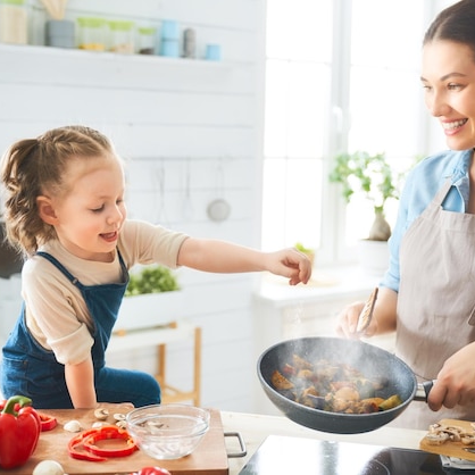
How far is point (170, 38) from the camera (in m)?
3.324
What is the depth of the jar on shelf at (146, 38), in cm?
329.9
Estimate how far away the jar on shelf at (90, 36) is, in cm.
308.4
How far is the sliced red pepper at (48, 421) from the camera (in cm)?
147.7
